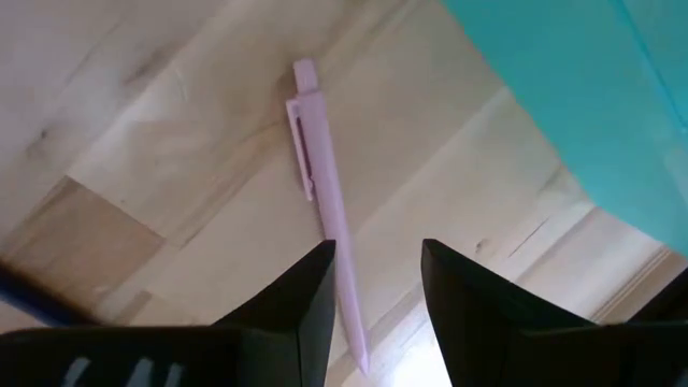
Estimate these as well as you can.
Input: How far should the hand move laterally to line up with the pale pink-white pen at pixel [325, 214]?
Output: 21 millimeters left
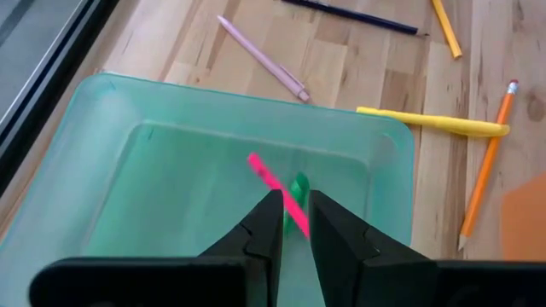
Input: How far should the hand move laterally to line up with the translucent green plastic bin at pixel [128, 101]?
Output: 143 millimeters left
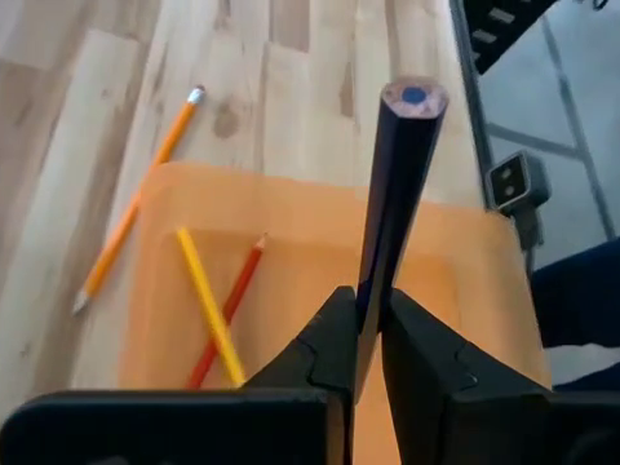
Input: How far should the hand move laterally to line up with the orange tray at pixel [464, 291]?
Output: 95 millimeters right
